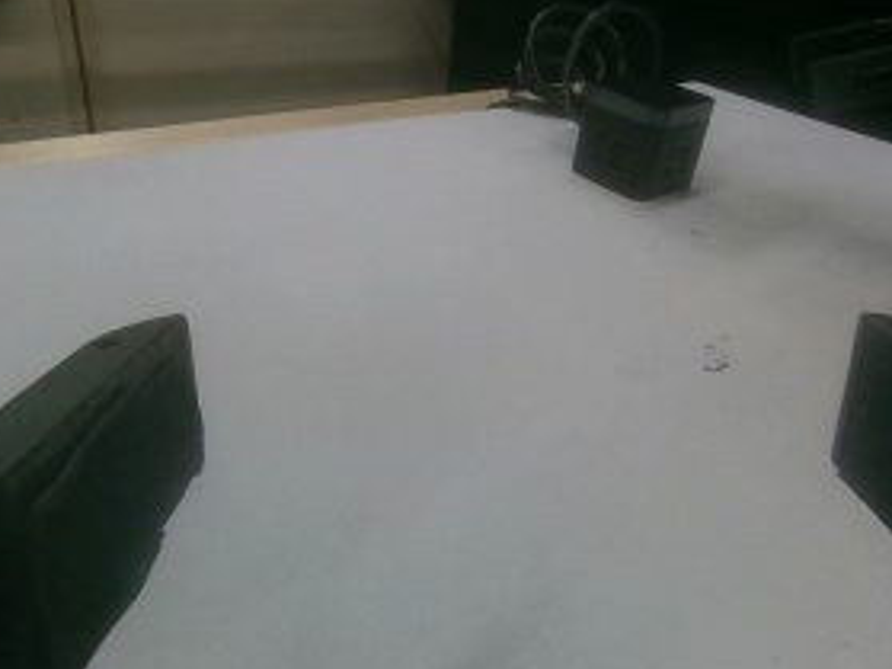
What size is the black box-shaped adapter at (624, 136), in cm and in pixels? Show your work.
Real span ≈ 7.3 cm
Endpoints: (580, 128), (699, 151)
Span in pixels = √((699 - 580)² + (151 - 128)²) = 121 px
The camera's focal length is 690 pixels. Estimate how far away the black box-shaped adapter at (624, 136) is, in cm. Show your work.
Depth = focal length · real span / span in pixels = 690 · 7.3 / 121 = 41.6 cm
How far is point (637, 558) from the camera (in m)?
0.187
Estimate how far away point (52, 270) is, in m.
0.275
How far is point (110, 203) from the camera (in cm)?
33.1
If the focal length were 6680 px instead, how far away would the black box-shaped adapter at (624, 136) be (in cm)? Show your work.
Depth = focal length · real span / span in pixels = 6680 · 7.3 / 121 = 403.0 cm
